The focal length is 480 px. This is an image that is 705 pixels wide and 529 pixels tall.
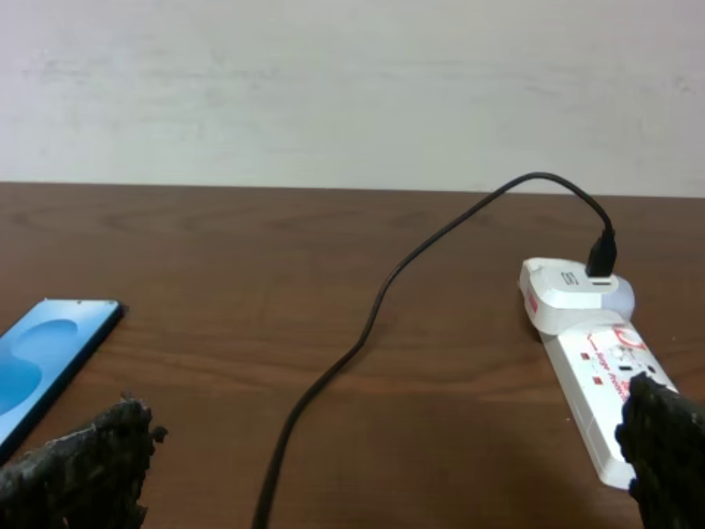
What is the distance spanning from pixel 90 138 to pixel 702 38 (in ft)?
2.384

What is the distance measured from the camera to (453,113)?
0.556 m

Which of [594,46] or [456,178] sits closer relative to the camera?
[594,46]

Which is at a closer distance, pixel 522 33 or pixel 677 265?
pixel 677 265

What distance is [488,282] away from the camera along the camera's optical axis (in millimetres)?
431

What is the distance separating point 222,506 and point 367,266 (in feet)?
0.826

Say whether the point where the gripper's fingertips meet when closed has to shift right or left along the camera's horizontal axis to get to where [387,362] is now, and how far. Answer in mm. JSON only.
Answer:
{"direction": "right", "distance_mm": 22}

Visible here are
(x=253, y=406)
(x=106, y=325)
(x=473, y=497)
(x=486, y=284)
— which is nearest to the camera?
(x=473, y=497)

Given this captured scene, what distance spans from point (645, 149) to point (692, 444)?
595 mm

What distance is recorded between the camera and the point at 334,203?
578 millimetres

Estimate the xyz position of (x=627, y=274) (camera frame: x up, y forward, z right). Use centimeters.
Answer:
(-0.9, 44.1, 26.1)

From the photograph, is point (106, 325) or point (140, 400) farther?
point (106, 325)

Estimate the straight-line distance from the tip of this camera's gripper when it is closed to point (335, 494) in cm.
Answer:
18.7

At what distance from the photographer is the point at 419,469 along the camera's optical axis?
0.886ft

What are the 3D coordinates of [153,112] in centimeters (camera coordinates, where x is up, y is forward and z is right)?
(18.7, 59.1, -24.4)

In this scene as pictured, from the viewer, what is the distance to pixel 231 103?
0.576m

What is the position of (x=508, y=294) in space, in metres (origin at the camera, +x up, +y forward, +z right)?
(-0.026, 0.415, 0.138)

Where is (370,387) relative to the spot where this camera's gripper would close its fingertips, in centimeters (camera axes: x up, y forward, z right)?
(-4.9, 23.0, 1.0)

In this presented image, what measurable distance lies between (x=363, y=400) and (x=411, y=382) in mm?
37

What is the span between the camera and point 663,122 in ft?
1.770

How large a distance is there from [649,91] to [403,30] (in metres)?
0.288

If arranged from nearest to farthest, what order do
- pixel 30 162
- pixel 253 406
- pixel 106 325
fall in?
pixel 253 406 → pixel 106 325 → pixel 30 162

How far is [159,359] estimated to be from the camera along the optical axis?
1.154 feet

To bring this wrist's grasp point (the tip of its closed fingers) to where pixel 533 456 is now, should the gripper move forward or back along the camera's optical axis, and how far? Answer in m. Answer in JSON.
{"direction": "forward", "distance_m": 0.180}

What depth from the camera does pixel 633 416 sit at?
0.277 feet

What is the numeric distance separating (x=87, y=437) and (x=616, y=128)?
61.6 cm

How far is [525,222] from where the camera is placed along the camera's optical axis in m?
0.532
